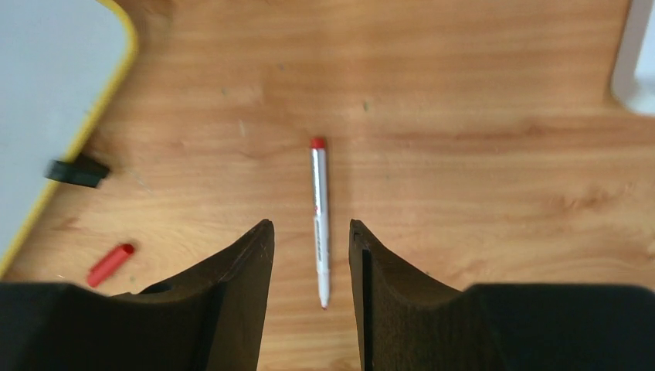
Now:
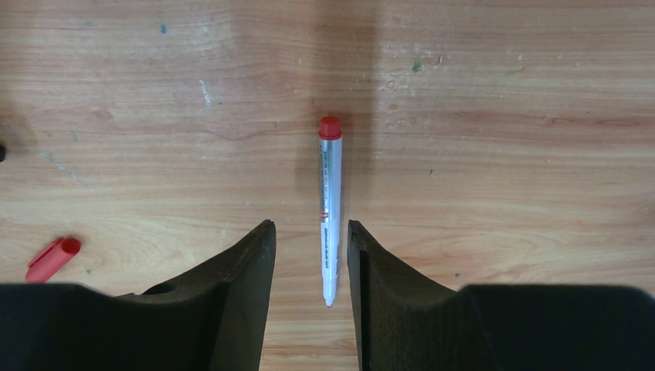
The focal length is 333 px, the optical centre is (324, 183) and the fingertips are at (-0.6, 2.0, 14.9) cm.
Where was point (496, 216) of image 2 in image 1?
[442, 213]
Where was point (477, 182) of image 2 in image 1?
[421, 184]
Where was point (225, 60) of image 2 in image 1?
[255, 108]
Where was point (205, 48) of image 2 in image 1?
[244, 101]
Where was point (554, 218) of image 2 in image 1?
[486, 213]
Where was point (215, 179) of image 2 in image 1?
[240, 189]
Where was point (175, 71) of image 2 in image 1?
[226, 115]
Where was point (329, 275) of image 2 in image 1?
[322, 270]
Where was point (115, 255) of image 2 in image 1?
[157, 261]
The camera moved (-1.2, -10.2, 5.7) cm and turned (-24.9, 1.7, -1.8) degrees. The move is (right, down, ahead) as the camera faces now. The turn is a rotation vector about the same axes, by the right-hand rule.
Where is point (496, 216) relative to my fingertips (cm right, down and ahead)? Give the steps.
In image 1: (442, 213)
Lens distortion: small
With the camera's turn undone = (442, 213) rotated by (24.9, -1.7, 1.8) degrees = (438, 68)
Parallax in y = 68 - 216 = -148 px
Pixels from centre = 68 - 183 = -115 px
Depth = (focal length * move down - pixels from centre * move ahead) / parallax = (333 * (-10.2) - (-115) * 5.7) / (-148) = (-3396.6 - (-655.5)) / (-148) = -2741.1 / (-148) = 18.5 cm
Right of the camera = (x - centre x) * depth / focal length = (496 - 324) * 18.5 / 333 = 9.6 cm
Down from the camera = (y - centre y) * depth / focal length = (216 - 183) * 18.5 / 333 = 1.8 cm
From the fingertips = (right, down, depth) - fingertips = (9.6, 1.8, 18.5) - (-0.6, 2.0, 14.9) = (10.2, -0.2, 3.6) cm
If I closed now, would that point be between the fingertips? no
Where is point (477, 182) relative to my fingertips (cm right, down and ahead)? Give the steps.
In image 1: (421, 184)
Lens distortion: small
With the camera's turn undone = (421, 184) rotated by (24.9, -1.7, 1.8) degrees = (422, 34)
Parallax in y = 34 - 182 = -148 px
Pixels from centre = 34 - 183 = -149 px
Depth = (focal length * move down - pixels from centre * move ahead) / parallax = (333 * (-10.2) - (-149) * 5.7) / (-148) = (-3396.6 - (-849.3)) / (-148) = -2547.3 / (-148) = 17.2 cm
Right of the camera = (x - centre x) * depth / focal length = (477 - 324) * 17.2 / 333 = 7.9 cm
Down from the camera = (y - centre y) * depth / focal length = (182 - 183) * 17.2 / 333 = -0.1 cm
From the fingertips = (right, down, depth) - fingertips = (7.9, -0.1, 17.2) - (-0.6, 2.0, 14.9) = (8.5, -2.1, 2.3) cm
If I closed now, would that point be between the fingertips? no
